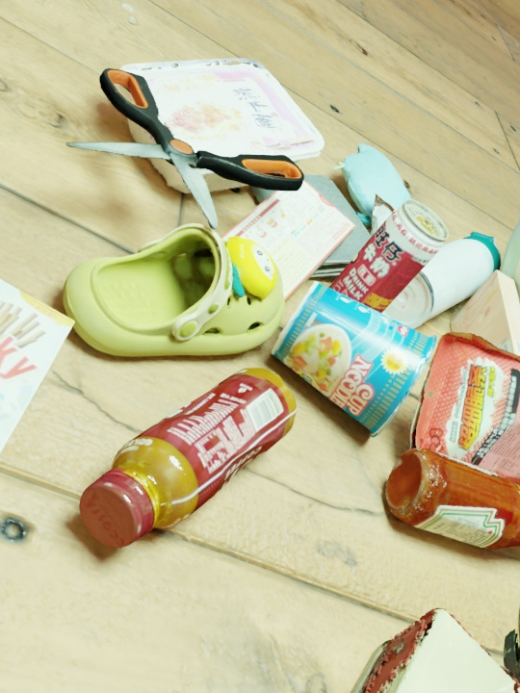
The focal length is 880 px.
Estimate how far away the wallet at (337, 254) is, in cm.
89.0
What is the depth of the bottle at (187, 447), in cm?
55.3
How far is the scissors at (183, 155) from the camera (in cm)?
70.4
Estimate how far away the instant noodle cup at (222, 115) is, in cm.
83.5
